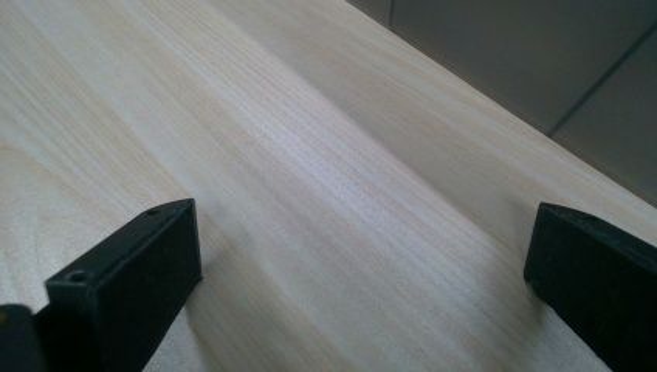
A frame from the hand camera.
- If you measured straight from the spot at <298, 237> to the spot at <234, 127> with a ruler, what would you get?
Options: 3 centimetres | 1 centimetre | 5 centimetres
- 5 centimetres
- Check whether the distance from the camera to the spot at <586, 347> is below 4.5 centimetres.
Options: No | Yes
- No
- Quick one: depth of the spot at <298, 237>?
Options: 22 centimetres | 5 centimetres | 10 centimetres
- 10 centimetres
